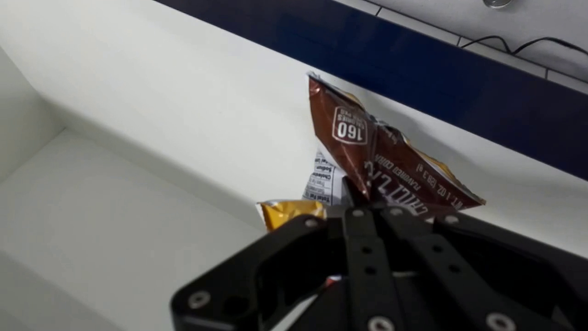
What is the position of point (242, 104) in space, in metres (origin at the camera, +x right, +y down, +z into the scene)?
(-0.044, -0.047, 0.273)

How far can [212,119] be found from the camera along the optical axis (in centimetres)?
31.5

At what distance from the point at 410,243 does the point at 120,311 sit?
43.7 centimetres

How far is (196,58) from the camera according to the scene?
255 mm

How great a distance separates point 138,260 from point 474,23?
825 millimetres

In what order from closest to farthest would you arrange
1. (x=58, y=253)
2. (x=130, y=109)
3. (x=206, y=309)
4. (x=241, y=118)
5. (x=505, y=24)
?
(x=206, y=309), (x=241, y=118), (x=130, y=109), (x=58, y=253), (x=505, y=24)

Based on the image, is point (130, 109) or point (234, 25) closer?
point (234, 25)

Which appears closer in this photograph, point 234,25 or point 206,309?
point 206,309

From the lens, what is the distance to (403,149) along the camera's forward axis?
16.0cm

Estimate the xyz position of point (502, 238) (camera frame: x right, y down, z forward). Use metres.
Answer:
(0.066, 0.025, 0.107)

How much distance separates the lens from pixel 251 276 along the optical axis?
92mm

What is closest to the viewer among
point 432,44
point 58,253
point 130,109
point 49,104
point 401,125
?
point 401,125

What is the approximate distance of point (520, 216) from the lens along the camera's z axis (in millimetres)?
228

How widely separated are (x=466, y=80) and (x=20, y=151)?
0.586m

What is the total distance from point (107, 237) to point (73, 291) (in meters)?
0.074

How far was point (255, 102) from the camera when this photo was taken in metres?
0.263

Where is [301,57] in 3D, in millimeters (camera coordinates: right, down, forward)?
(3, -66, 213)

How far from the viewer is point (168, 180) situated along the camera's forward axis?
51.2 centimetres

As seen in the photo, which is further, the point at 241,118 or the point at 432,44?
the point at 241,118

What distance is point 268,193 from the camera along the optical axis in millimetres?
388

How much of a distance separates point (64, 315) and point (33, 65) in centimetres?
30.7

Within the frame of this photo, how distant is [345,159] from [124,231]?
42.2 centimetres

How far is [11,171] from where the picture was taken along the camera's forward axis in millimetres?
493
